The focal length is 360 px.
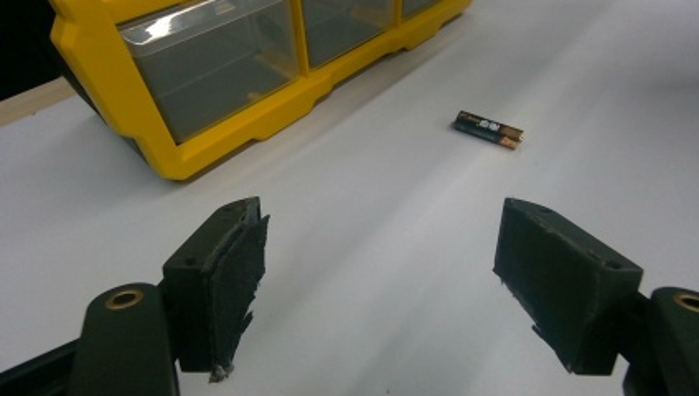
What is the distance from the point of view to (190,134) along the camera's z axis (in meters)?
0.240

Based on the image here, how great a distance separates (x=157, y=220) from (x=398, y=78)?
23.5 centimetres

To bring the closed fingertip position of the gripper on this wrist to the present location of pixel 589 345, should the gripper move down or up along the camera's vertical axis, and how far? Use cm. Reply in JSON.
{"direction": "down", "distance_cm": 2.3}

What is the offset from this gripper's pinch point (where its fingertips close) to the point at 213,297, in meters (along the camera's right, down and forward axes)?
(-0.035, 0.011, -0.047)

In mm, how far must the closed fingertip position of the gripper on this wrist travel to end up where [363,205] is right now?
124

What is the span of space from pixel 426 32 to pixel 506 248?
1.098 feet

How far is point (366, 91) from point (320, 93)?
4.6 cm

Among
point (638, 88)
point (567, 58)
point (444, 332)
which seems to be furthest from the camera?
point (567, 58)

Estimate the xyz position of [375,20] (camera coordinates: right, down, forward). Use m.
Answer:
(0.023, -0.163, 0.328)

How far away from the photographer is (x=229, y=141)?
257 millimetres

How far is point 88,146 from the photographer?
0.936 feet

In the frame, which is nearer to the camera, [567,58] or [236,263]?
[236,263]

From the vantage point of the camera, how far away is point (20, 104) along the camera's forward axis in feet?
1.065

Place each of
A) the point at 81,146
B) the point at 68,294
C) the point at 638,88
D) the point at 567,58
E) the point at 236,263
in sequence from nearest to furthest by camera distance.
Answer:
the point at 236,263 → the point at 68,294 → the point at 81,146 → the point at 638,88 → the point at 567,58

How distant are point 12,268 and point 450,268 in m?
0.261

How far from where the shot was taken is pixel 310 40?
0.917ft

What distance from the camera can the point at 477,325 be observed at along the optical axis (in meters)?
0.183

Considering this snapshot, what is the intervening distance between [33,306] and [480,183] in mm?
280

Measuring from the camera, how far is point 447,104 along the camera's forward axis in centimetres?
30.6

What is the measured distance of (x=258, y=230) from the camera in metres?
0.090

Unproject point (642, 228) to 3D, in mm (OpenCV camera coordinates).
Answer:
(180, 19, 219)

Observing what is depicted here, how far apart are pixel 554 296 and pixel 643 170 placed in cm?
23.9

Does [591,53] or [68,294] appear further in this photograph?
[591,53]

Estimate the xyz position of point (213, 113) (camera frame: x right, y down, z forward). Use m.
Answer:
(-0.094, -0.059, 0.247)

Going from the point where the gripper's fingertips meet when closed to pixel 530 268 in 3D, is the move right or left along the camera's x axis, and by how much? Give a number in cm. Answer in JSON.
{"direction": "right", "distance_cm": 3.5}

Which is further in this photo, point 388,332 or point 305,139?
point 305,139

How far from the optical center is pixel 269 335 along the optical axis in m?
0.184
